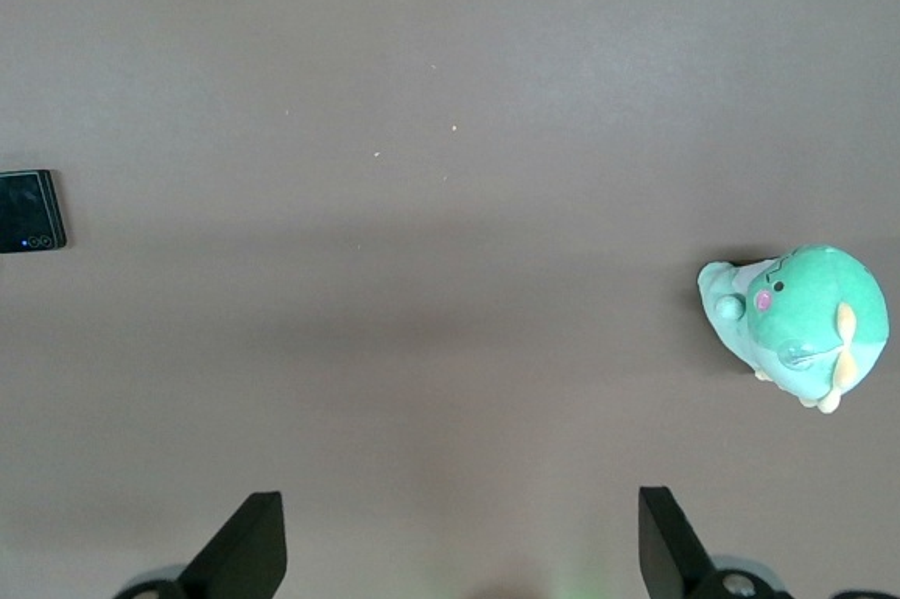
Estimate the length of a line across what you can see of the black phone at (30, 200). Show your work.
Real size ≈ 8.3 cm
Endpoints: (29, 172), (33, 251)
Size in pixels = √((33 − 29)² + (251 − 172)²) = 79 px
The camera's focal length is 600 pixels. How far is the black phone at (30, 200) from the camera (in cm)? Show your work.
Distance = focal length × real size ÷ size in pixels = 600 × 8.3 ÷ 79 = 63.0 cm
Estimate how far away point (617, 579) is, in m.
0.717
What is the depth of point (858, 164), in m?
0.587
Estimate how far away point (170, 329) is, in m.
0.666
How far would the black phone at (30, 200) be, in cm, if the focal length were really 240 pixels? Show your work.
Distance = focal length × real size ÷ size in pixels = 240 × 8.3 ÷ 79 = 25.2 cm
